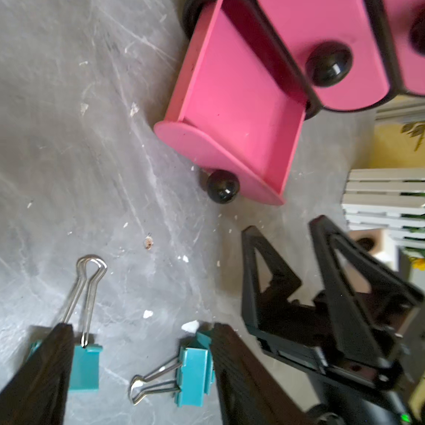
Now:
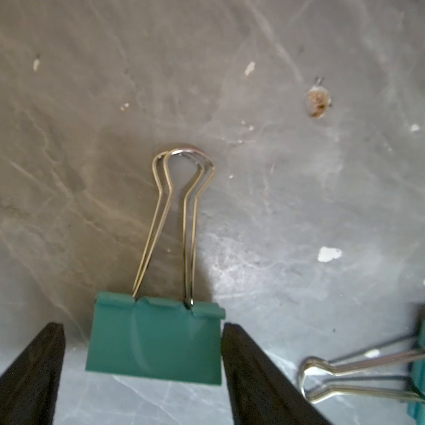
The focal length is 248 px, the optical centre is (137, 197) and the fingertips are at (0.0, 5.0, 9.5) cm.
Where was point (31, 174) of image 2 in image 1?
[7, 264]
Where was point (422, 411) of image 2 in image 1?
[179, 396]
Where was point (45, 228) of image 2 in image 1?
[5, 298]
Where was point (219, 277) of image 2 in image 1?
[99, 328]
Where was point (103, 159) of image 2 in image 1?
[52, 259]
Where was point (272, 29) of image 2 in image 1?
[135, 211]
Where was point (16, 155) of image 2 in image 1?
[1, 251]
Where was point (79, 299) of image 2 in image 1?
[13, 349]
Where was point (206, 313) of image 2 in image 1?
[93, 349]
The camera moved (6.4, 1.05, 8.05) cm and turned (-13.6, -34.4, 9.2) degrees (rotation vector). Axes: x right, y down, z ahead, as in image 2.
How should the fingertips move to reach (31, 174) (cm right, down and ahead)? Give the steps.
Same point in image 1: (7, 264)
Lens distortion: small
Corrected for the turn = (7, 264) rotated by (13.6, 34.4, -9.2) degrees = (174, 205)
Shift in x = 174 - 31 = 143 px
Pixels from centre = 174 - 137 = 37 px
Depth = (focal length * move right - pixels from centre * move ahead) / shift = (248 * 6.4 - 37 * 8.05) / 143 = (1587.2 - 297.85) / 143 = 1289.35 / 143 = 9.0 cm
Right of the camera = (x - centre x) * depth / focal length = (31 - 137) * 9.0 / 248 = -3.8 cm
Down from the camera = (y - centre y) * depth / focal length = (174 - 197) * 9.0 / 248 = -0.8 cm
Offset = (right, down, depth) - fingertips = (-3.8, -0.8, 9.0) - (0.0, 5.0, 9.5) = (-3.8, -5.8, -0.5) cm
Is that point where the fingertips would close? no
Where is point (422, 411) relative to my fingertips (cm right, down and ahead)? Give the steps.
Same point in image 1: (179, 396)
Lens distortion: small, but non-square pixels can throw off triangulation
Depth by eye ~ 11.5 cm
Right of the camera ~ 13.3 cm
Down from the camera ~ 9.4 cm
Offset = (right, down, depth) - fingertips = (13.3, 9.4, 11.5) - (0.0, 5.0, 9.5) = (13.3, 4.4, 2.0) cm
Is that point where the fingertips would close? no
